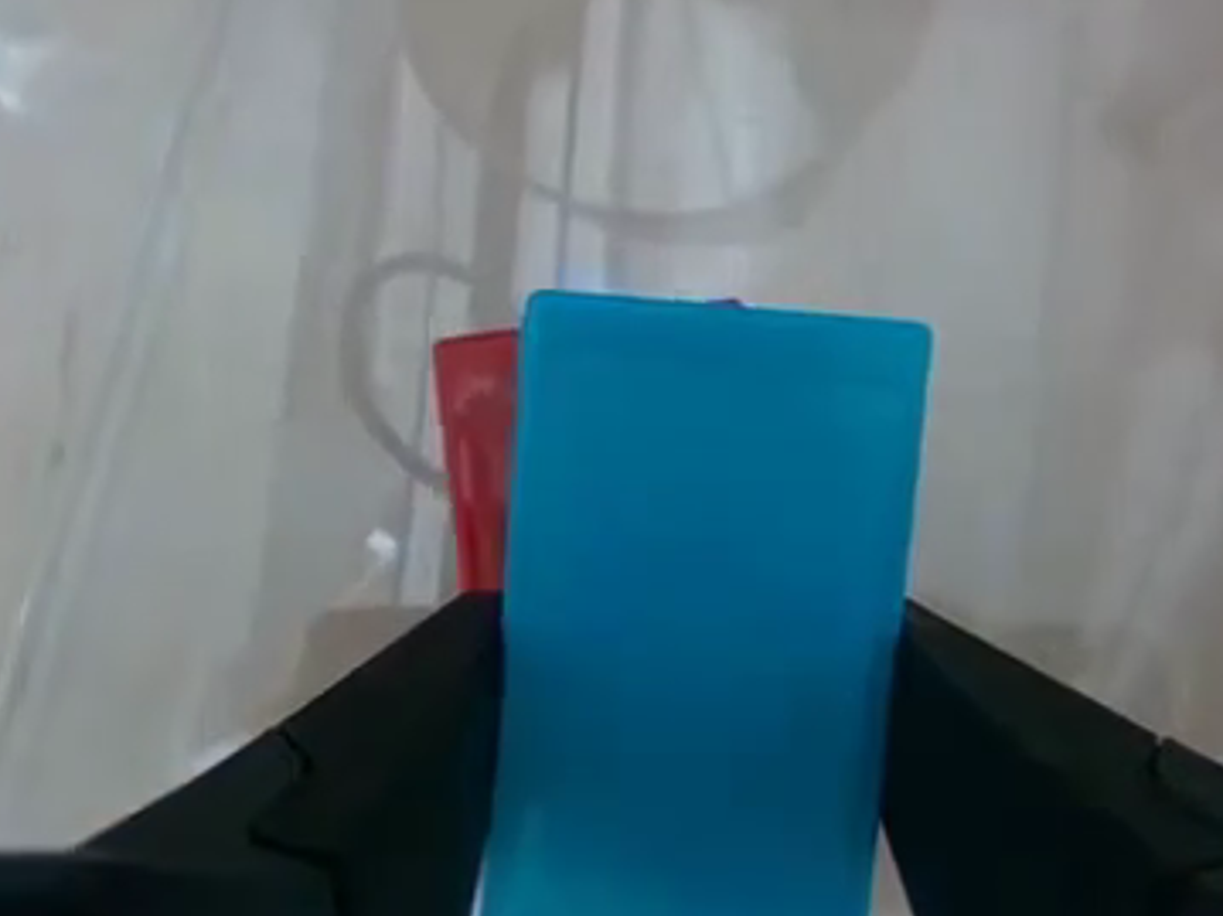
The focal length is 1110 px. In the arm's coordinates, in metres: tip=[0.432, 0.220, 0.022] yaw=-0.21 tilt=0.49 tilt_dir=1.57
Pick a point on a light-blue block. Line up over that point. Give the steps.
Light-blue block: at (710, 645)
Spot straight below the gripper: (677, 642)
Offset right in the image ≈ 0.003 m
Offset up in the image ≈ 0.001 m
Image right, in the arm's axes = (cos(yaw), sin(yaw)) = (cos(-0.21), sin(-0.21)) = (0.978, -0.208)
Image up, in the arm's axes = (-sin(yaw), cos(yaw)) = (0.208, 0.978)
Move = offset right × image right + offset up × image up = 0.003 × (0.978, -0.208) + 0.001 × (0.208, 0.978) = (0.003, 0.000) m
New position = tip + move = (0.432, 0.220) + (0.003, 0.000) = (0.435, 0.220) m
Distance to move = √(0.003² + 0.000²) = 0.003 m
Lined up before moving (within 0.02 m)? 0.003 < 0.02, so yes
